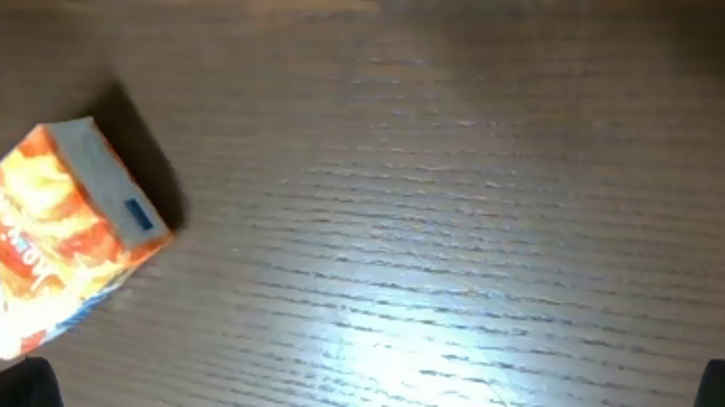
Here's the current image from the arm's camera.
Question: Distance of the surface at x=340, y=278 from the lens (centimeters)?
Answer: I'd estimate 20.1cm.

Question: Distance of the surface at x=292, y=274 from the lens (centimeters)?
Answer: I'd estimate 20.6cm.

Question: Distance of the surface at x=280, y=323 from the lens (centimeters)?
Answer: I'd estimate 21.1cm.

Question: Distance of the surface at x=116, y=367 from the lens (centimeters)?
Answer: I'd estimate 23.6cm.

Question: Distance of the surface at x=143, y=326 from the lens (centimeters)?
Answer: I'd estimate 22.9cm.

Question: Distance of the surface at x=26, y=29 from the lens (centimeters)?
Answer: I'd estimate 22.5cm.

